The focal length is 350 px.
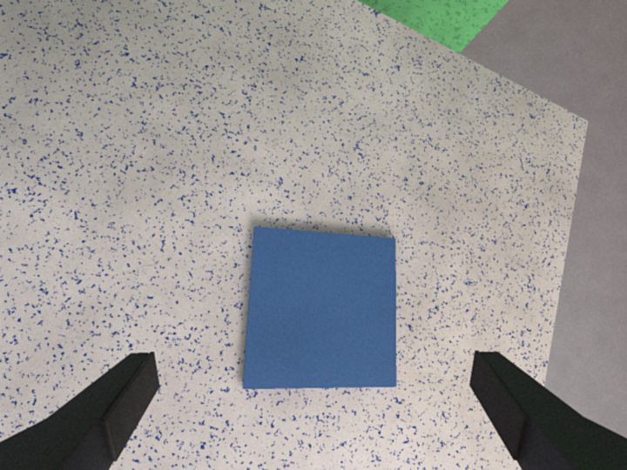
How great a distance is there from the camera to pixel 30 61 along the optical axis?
18.3 centimetres

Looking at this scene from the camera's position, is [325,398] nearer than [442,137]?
Yes

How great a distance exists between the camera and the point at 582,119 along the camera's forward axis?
265 mm

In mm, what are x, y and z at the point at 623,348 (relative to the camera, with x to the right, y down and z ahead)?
(881, 323, 1007)

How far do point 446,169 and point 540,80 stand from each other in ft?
3.835

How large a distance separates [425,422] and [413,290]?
0.073 meters

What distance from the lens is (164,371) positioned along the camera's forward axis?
6.78 inches

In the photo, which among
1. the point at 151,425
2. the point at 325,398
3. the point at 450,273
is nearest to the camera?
the point at 151,425

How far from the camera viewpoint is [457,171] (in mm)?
232

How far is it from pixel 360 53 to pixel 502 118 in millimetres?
109

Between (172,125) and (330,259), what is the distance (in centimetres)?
11.4

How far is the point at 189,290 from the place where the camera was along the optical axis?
18.1cm

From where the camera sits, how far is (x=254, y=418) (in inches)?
7.00

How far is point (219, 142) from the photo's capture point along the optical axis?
0.198 m

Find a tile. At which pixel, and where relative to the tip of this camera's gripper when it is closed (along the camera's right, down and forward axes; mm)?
(320, 311), offset (4, 2, 89)

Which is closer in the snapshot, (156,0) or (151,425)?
(151,425)

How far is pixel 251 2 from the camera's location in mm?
218

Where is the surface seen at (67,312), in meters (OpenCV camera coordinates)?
(-0.116, 0.036, 0.167)
